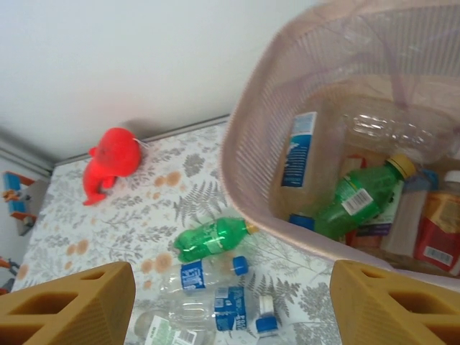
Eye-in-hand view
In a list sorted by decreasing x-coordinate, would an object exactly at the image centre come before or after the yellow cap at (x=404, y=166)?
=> after
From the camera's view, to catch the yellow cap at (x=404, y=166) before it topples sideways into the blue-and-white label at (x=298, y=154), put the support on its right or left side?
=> left
